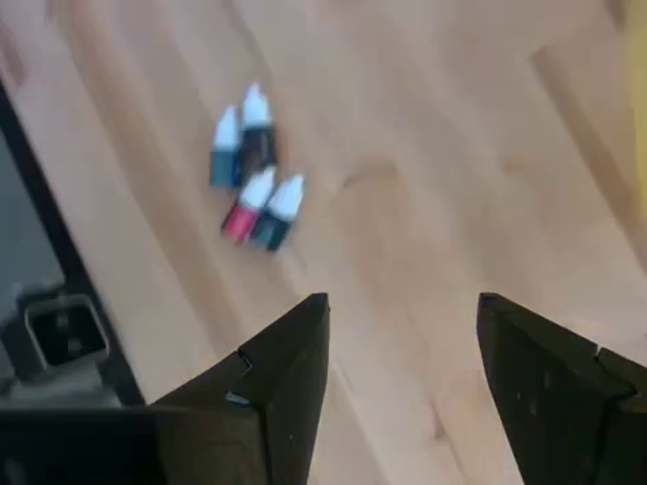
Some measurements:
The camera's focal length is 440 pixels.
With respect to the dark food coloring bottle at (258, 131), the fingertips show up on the right side of the frame.
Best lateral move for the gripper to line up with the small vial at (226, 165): left.
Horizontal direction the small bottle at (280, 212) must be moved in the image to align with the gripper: right.
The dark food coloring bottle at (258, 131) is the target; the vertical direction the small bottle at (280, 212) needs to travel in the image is up.
